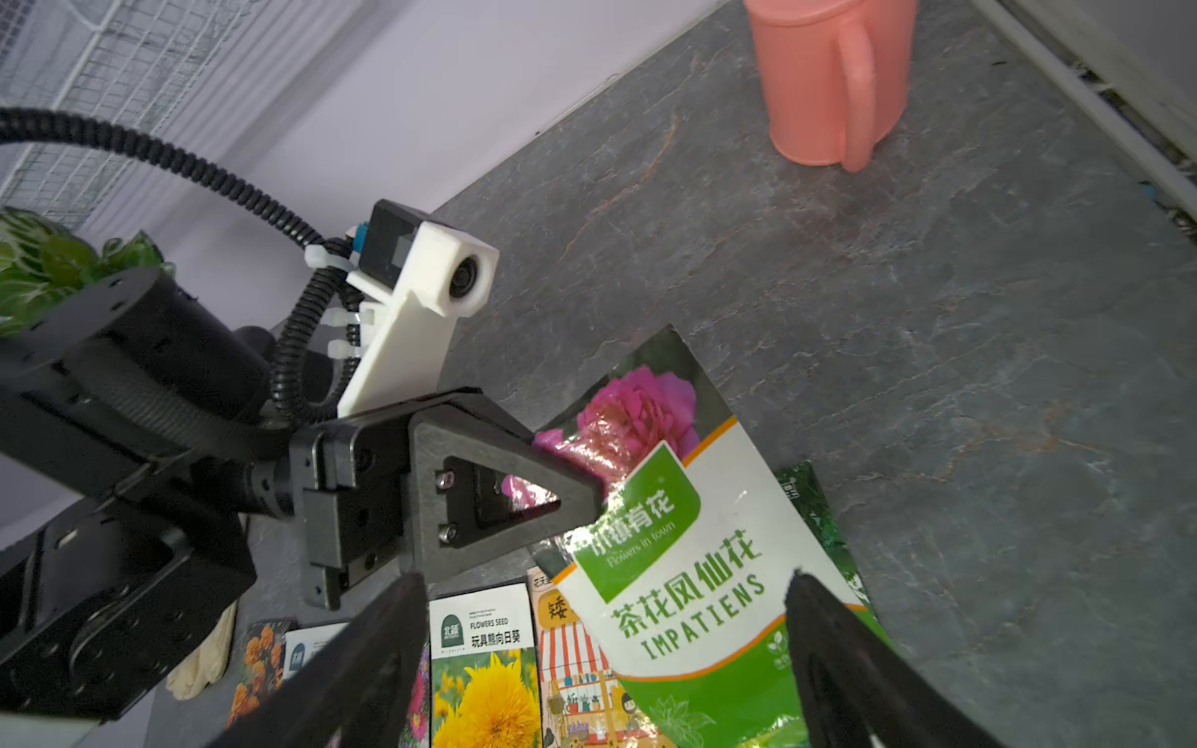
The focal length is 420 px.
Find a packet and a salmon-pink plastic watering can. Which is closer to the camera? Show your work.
Packet: pixel (675, 575), depth ≈ 15.4 cm
Salmon-pink plastic watering can: pixel (833, 48), depth ≈ 24.4 cm
Comparison: 15.4 < 24.4
Closer to the camera: packet
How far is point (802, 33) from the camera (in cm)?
24.5
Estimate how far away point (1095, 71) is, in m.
0.29
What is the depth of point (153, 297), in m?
0.14
